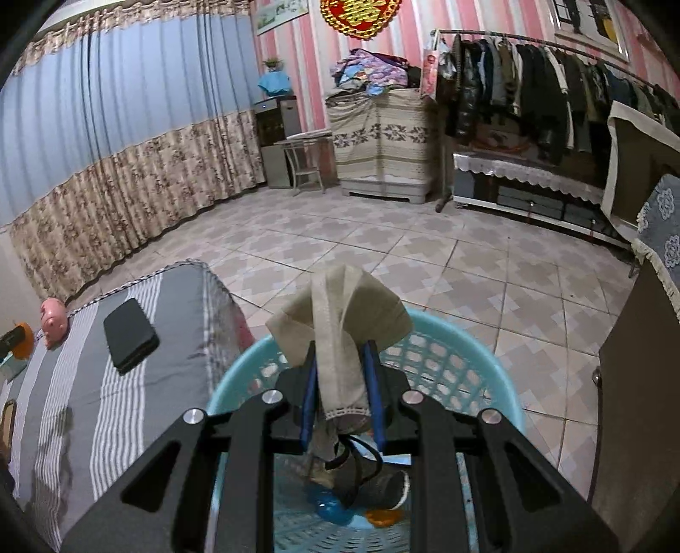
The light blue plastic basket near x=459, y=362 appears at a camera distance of 22 cm.
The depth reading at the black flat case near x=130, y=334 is 27 cm.
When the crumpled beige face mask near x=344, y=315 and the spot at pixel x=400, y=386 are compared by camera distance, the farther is the crumpled beige face mask near x=344, y=315.
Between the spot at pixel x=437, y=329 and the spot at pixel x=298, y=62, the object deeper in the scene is the spot at pixel x=298, y=62.
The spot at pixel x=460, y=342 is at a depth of 22 cm.
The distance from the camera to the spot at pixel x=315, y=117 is 238 cm.
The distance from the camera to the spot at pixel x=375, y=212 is 182 cm.
